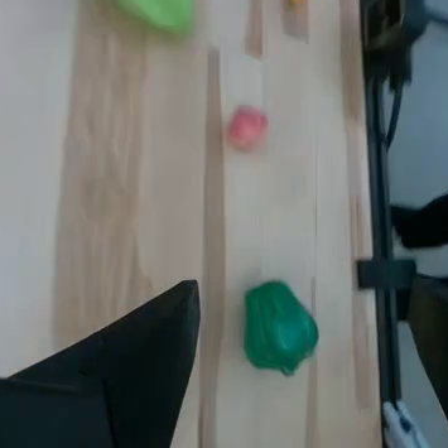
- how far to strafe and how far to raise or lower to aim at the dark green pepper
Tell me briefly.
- Just 0 millimetres to the left and 93 millimetres down.
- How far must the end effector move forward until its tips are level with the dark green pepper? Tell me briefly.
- It's 111 millimetres.
